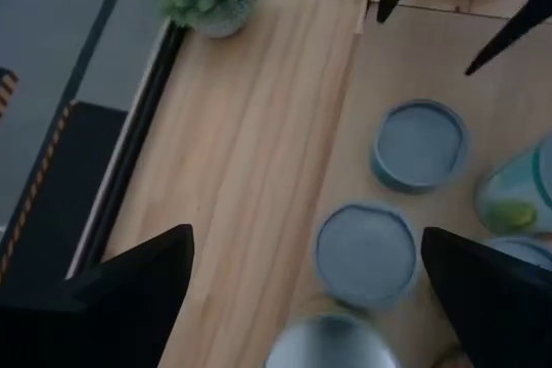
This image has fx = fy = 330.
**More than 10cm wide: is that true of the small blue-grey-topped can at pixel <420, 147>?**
no

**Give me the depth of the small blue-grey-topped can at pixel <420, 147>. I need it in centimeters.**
23.4

